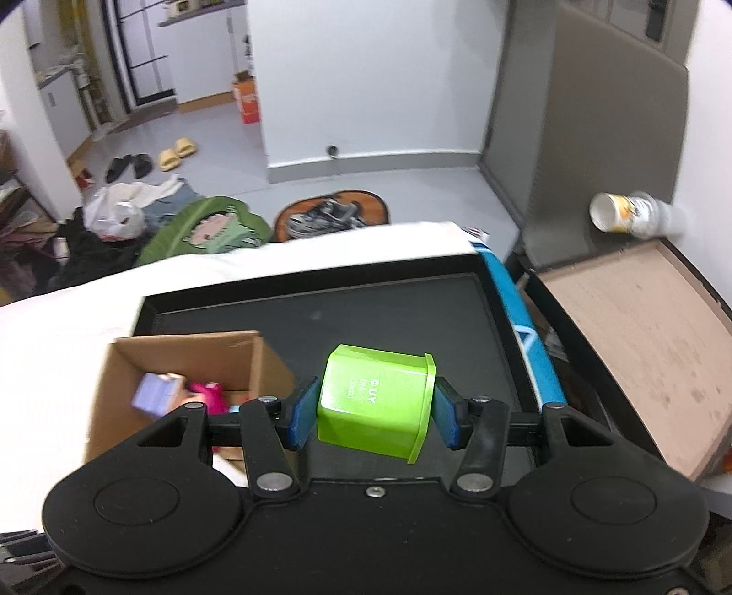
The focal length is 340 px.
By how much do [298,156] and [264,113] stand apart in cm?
23.7

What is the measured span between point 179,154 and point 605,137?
1818mm

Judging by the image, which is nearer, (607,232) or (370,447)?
(370,447)

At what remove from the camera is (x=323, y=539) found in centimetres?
4.4

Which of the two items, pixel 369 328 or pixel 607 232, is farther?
pixel 607 232

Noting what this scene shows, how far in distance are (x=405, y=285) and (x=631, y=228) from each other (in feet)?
1.351

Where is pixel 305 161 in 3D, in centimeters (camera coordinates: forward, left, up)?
(128.0, 28.8, 58.0)

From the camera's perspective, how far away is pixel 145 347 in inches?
9.70

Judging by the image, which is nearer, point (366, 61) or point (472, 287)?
point (472, 287)

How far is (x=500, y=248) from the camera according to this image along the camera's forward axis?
1.143 metres

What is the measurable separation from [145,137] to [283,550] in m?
2.556

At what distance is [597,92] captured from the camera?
0.366m

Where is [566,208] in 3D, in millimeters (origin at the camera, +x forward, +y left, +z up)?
(484, -312, 159)

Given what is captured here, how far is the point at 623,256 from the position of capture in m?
0.479

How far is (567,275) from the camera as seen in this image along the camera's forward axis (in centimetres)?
43.8

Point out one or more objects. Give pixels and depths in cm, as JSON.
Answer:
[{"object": "paper cup", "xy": [627, 215], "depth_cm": 42.7}, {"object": "green plastic cup", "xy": [375, 405], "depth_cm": 13.0}, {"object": "floor", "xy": [223, 169], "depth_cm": 139.3}]

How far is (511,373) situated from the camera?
0.319 m

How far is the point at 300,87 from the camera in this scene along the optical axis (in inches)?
41.29
